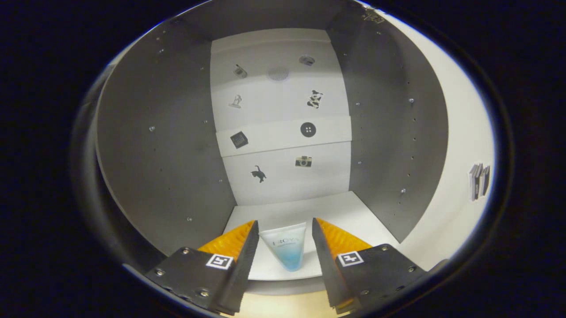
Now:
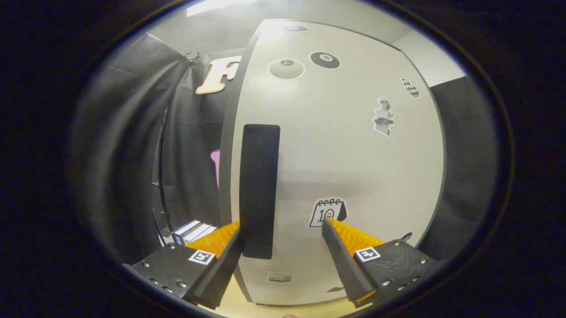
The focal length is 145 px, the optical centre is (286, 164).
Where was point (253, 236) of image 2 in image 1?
moved
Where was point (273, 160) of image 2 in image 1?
moved
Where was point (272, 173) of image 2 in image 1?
moved
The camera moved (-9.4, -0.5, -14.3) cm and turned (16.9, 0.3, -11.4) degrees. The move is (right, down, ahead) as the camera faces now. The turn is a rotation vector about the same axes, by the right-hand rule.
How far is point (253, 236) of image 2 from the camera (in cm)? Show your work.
Match in image 1: it moved, so can't triangulate
Estimated depth ≈ 9.7 cm
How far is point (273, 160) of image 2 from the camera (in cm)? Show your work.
Match in image 1: it moved, so can't triangulate
Estimated depth ≈ 9.1 cm
